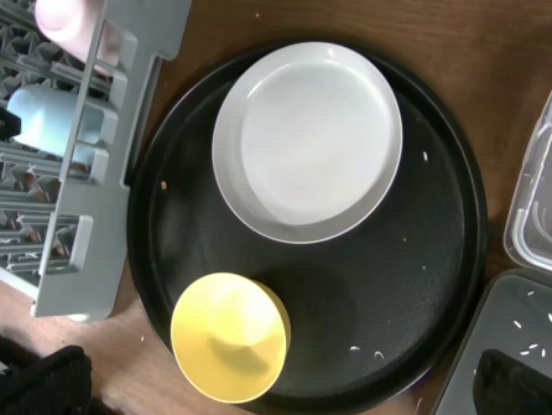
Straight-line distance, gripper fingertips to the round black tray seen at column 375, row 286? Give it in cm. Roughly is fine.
29

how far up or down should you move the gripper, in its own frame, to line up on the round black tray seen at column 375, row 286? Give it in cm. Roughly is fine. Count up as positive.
-14

